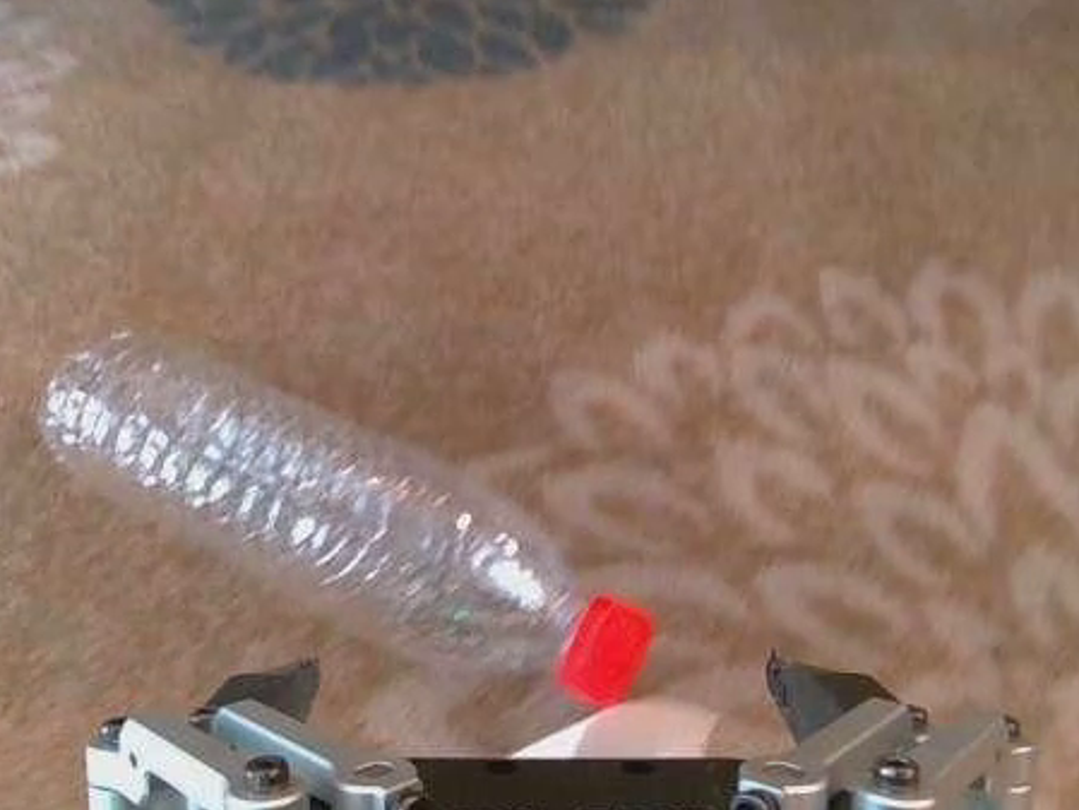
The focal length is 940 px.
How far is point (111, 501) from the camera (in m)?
0.370
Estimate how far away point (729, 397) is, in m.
0.394
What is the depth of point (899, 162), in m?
0.490
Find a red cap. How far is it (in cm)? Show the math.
Position in the image: (606, 647)
Opposite edges: (584, 702), (629, 601)
Size in the image = √((629 − 584)² + (702 − 601)²) = 111 px
Actual size ≈ 3.3 cm
Distance from the camera = focal length × actual size / size in the image = 940 × 3.3 / 111 = 27.9 cm
